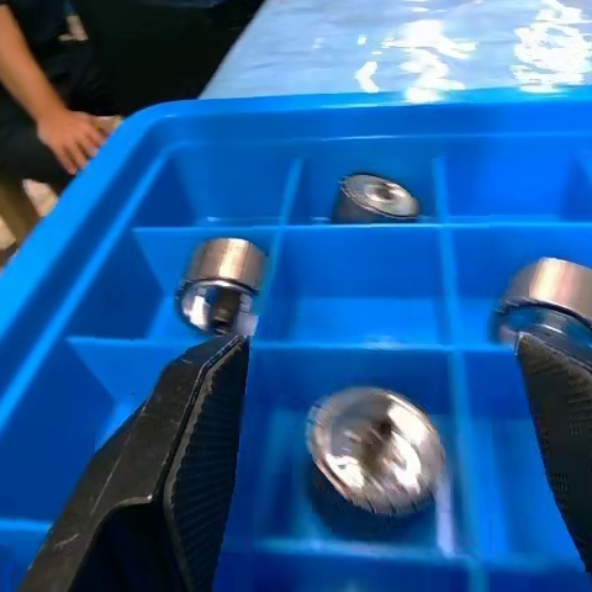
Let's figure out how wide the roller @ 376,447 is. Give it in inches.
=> 1.4 in wide.
